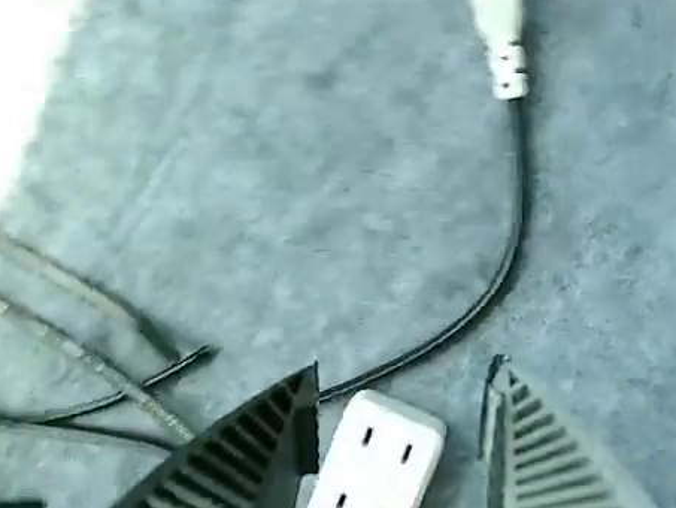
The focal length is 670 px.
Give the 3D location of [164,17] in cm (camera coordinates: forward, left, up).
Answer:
(20.9, 5.2, 7.1)

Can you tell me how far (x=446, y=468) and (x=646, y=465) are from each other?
5.8 centimetres

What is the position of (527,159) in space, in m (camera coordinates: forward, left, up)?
(0.194, -0.054, 0.027)

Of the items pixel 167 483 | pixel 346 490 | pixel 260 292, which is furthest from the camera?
pixel 260 292

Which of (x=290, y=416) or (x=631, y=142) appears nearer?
(x=290, y=416)

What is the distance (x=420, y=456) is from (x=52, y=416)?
0.122 m

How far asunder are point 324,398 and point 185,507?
0.385 ft

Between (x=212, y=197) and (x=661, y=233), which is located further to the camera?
(x=212, y=197)

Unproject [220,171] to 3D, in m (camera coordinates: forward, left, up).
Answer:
(0.209, 0.036, 0.025)

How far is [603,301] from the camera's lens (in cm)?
19.3

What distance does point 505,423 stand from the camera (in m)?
0.108

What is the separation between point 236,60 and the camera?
0.676 feet

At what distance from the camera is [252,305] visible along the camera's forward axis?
210 millimetres

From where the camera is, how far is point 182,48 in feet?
0.684

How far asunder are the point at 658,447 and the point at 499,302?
0.206ft

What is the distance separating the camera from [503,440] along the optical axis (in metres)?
0.104

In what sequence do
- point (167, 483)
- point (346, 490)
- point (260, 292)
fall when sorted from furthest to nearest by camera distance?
1. point (260, 292)
2. point (346, 490)
3. point (167, 483)

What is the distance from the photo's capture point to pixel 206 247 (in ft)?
0.693

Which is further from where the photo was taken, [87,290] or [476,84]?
[87,290]

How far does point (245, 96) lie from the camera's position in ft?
0.676

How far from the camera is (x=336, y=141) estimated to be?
202 millimetres

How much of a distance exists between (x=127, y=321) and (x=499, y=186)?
12.2 cm

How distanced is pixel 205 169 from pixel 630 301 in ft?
0.433
